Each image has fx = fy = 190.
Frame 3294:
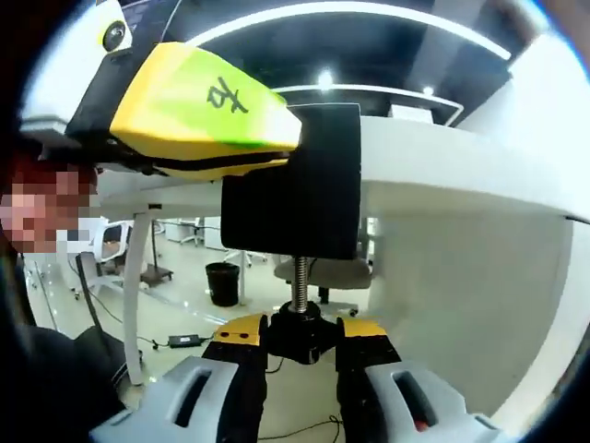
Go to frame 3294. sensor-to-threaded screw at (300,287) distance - 0.09 m
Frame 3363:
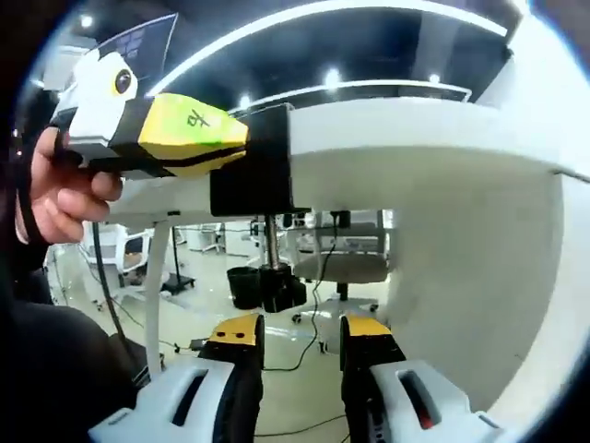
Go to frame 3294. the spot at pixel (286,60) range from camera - 2.12 m
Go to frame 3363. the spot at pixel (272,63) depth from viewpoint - 2.14 m
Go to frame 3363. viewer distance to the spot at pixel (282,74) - 2.42 m
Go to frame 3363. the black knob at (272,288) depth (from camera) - 0.11 m
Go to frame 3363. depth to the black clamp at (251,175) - 0.09 m
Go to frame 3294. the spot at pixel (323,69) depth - 2.28 m
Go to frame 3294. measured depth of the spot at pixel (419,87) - 2.19 m
